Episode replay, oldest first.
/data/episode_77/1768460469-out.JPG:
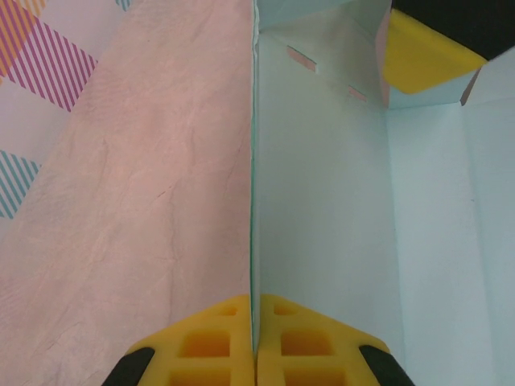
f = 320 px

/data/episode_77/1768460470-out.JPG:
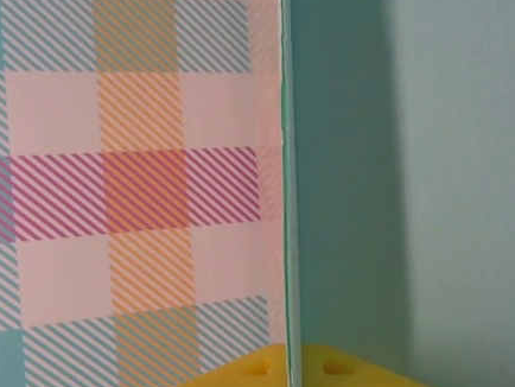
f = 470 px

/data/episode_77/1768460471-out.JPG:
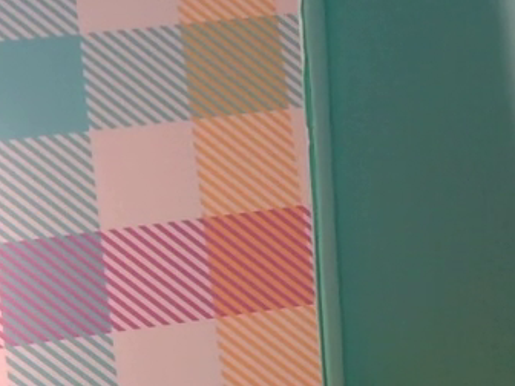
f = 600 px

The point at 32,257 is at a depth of 54 centimetres.
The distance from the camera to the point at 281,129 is 54 centimetres.
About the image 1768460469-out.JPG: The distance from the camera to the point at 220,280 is 24 centimetres.
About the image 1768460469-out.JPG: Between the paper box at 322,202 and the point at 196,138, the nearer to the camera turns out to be the paper box at 322,202.
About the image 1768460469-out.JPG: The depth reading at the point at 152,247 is 28 centimetres.
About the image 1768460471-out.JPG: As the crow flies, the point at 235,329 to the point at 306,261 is 9 centimetres.
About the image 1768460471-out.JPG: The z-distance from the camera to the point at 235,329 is 53 centimetres.
